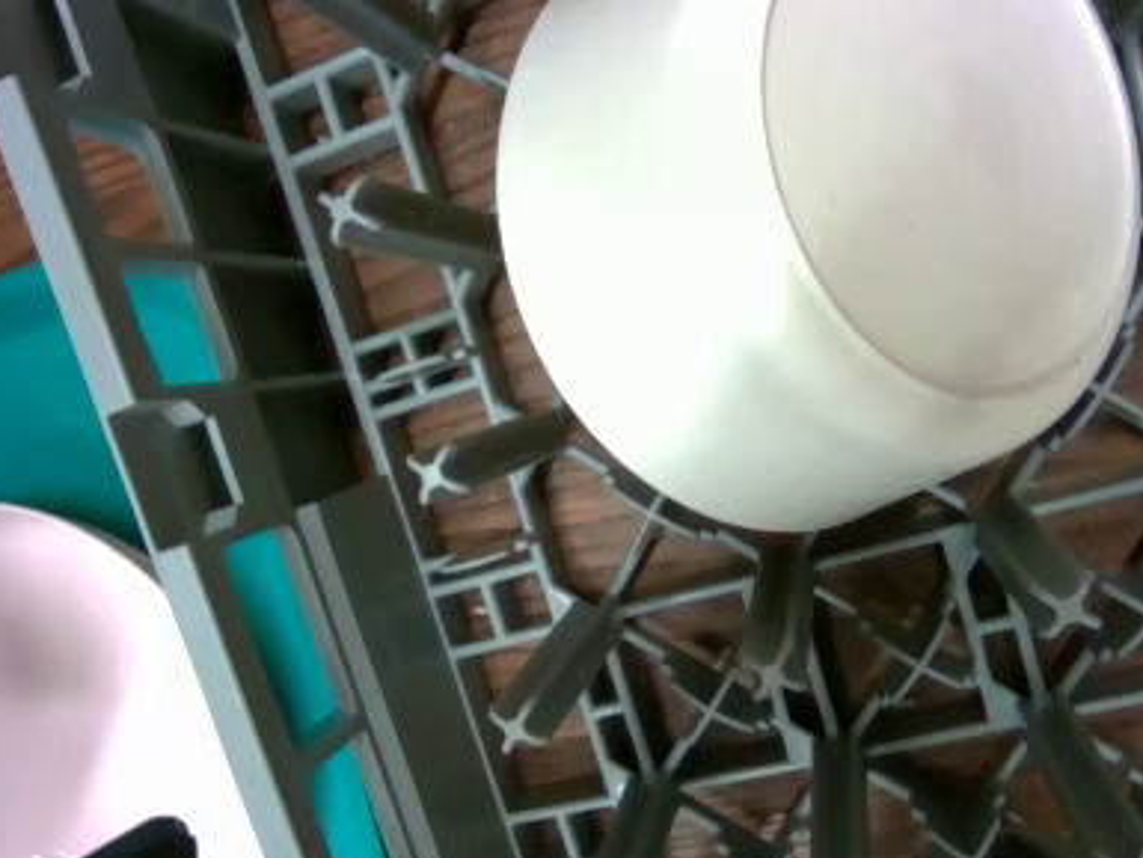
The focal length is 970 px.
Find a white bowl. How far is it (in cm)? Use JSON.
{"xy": [820, 179], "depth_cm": 13.7}
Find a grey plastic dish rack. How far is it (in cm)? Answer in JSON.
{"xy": [141, 75], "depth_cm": 21.7}
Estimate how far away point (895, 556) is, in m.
0.249
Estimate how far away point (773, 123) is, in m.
0.134
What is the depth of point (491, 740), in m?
0.281
